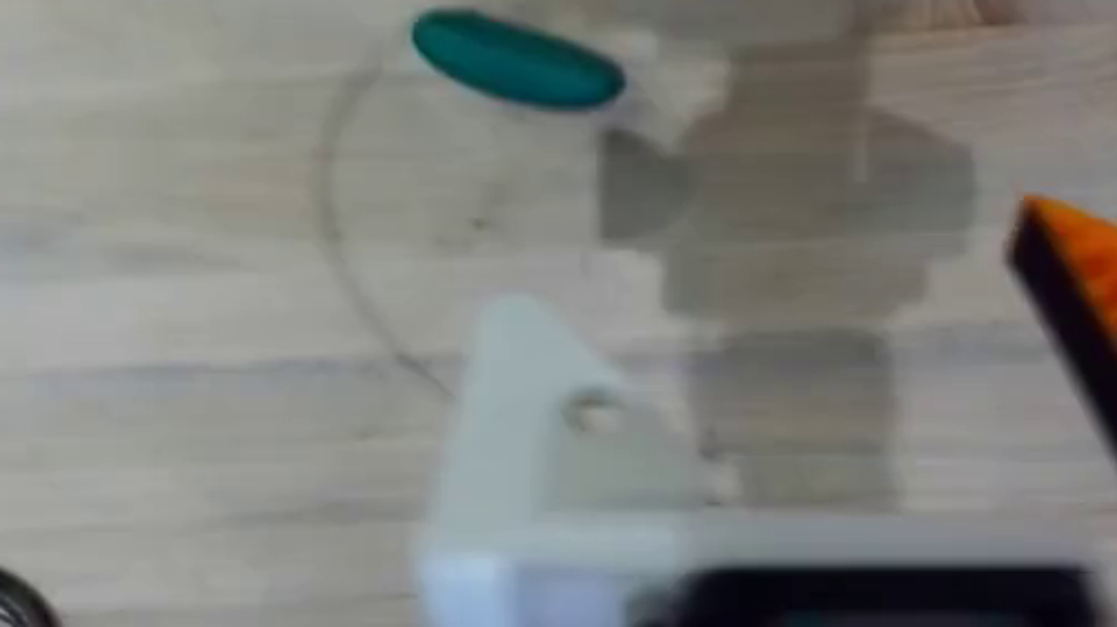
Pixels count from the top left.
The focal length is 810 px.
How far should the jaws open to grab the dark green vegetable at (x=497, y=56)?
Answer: 3.3 centimeters.
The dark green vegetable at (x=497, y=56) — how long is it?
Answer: 9.4 centimeters.
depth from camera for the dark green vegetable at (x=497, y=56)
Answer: 33.9 centimeters.
